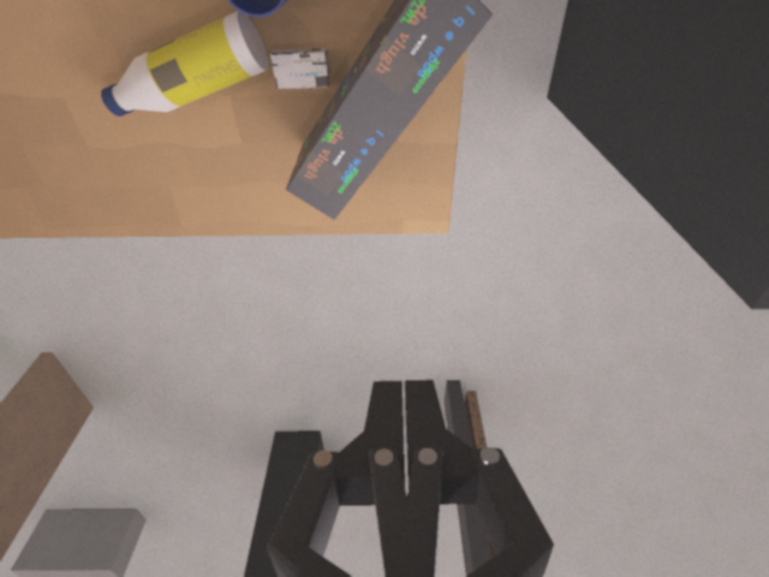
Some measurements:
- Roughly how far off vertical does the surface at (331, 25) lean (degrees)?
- Around 90°.
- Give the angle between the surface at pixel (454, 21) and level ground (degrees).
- Around 0°.
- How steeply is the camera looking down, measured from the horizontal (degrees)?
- Around 50°.
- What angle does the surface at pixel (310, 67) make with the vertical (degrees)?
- Around 90°.
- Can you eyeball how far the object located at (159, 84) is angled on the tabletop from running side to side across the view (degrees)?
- Around 20°.
